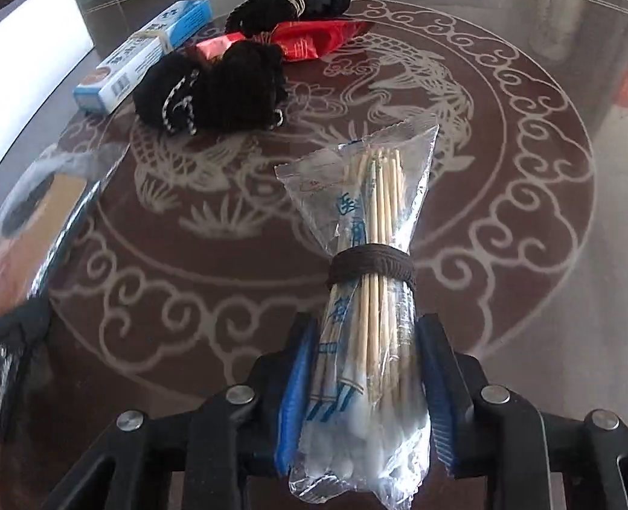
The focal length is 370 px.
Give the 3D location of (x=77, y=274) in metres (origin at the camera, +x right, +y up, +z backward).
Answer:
(-0.126, -0.012, -0.169)

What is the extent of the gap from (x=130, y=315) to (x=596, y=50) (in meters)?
0.40

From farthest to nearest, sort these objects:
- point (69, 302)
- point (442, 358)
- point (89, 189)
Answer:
1. point (89, 189)
2. point (69, 302)
3. point (442, 358)

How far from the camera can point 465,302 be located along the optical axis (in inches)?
5.37

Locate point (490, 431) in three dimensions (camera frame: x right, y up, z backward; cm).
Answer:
(3.4, -3.7, -6.3)

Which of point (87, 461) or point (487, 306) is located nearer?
point (87, 461)

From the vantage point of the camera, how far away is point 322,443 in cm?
8.5

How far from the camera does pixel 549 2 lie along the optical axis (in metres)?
0.28

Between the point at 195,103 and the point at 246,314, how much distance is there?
11.8 centimetres

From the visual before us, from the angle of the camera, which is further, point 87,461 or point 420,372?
point 420,372

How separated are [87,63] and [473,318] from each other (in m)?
0.42

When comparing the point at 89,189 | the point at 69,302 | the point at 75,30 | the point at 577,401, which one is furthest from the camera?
the point at 75,30

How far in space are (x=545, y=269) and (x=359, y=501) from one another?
0.391 ft

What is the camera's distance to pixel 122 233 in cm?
17.7

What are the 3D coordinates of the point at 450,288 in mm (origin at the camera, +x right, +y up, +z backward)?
(54, -14, -140)

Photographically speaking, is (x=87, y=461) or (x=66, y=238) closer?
(x=87, y=461)

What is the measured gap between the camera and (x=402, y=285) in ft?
0.36

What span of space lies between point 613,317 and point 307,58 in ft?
0.77

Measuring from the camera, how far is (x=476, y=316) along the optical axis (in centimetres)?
13.3

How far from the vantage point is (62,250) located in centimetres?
17.0

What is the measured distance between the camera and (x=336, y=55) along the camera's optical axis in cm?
23.4

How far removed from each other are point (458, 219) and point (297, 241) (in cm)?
7.1

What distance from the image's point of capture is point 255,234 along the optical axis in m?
0.17
